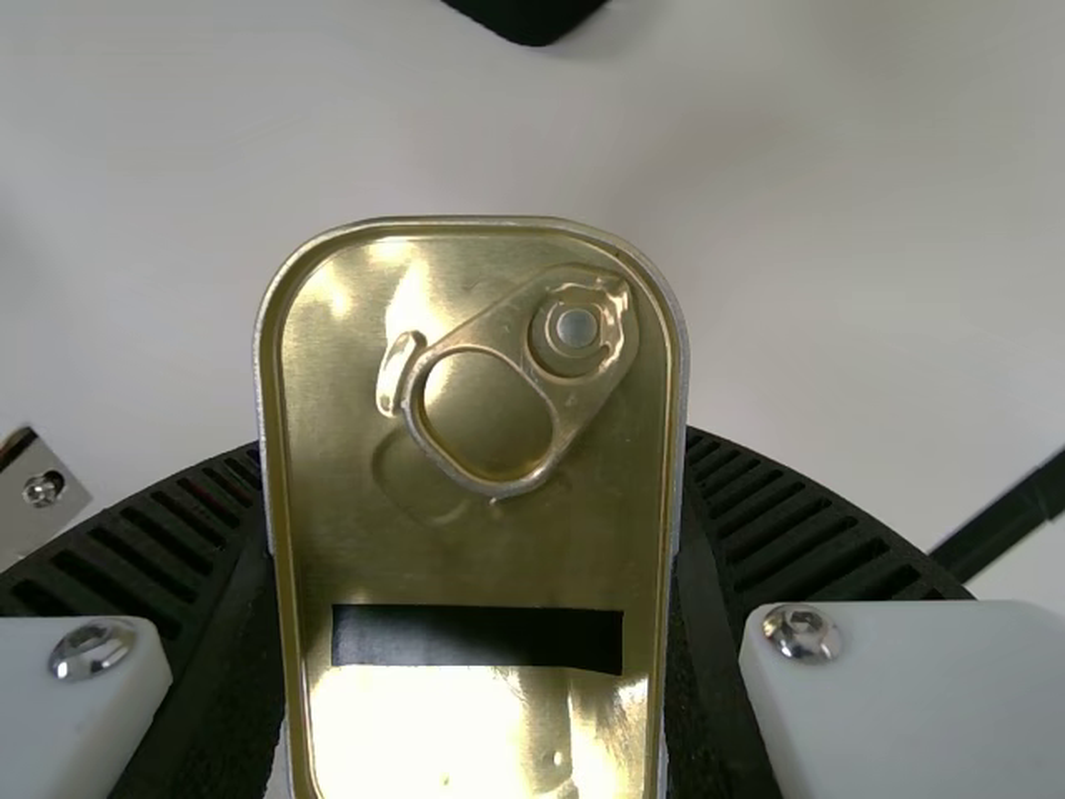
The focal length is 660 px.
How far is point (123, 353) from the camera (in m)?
0.238
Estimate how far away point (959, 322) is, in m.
0.228
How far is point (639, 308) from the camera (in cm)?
8.1
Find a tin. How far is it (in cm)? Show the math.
Position in the image: (475, 550)
Edges: (268, 508), (679, 508)
Apparent span = 679 - 268 = 411 px
Physical span ~ 5.3 cm
Distance = focal length * physical span / apparent span = 660 * 5.3 / 411 = 8.5 cm
